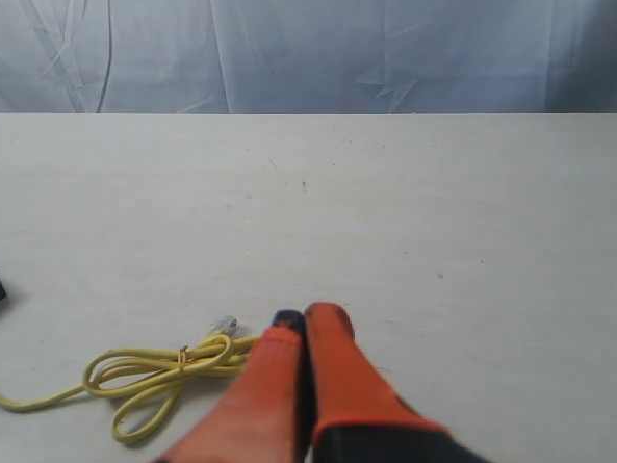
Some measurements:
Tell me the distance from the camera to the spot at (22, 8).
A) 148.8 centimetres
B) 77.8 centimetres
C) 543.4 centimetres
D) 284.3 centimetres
B)

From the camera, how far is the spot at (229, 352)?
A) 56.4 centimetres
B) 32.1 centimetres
B)

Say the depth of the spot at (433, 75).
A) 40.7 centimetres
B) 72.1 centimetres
B)

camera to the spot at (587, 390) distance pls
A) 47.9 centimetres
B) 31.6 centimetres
B)

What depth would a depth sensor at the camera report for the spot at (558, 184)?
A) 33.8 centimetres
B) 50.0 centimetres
B)

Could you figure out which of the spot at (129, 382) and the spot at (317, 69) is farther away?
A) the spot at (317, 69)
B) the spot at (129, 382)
A)

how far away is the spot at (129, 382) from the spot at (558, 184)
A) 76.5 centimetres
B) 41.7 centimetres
B)

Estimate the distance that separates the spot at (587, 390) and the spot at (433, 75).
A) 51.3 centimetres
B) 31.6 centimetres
A)

